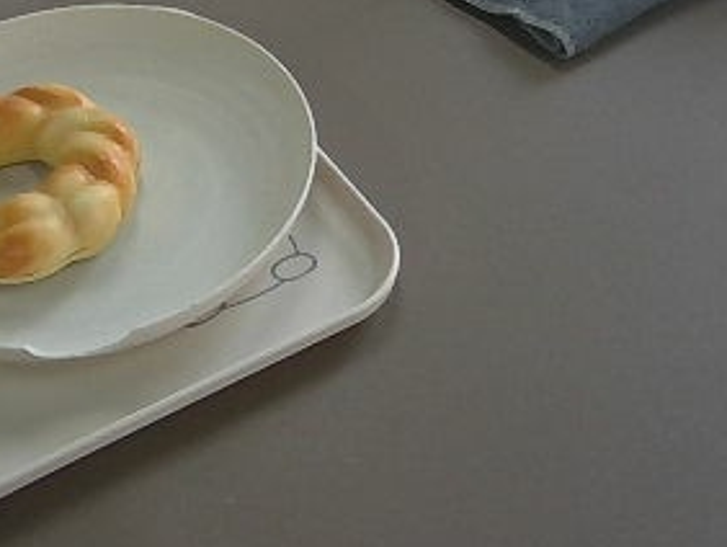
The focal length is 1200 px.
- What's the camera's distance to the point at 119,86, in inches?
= 21.3
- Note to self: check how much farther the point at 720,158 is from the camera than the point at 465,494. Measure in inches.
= 4.2
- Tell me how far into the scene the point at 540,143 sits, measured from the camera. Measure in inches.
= 20.8
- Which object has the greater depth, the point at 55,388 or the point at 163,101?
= point at 163,101
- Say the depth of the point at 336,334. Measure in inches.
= 18.1
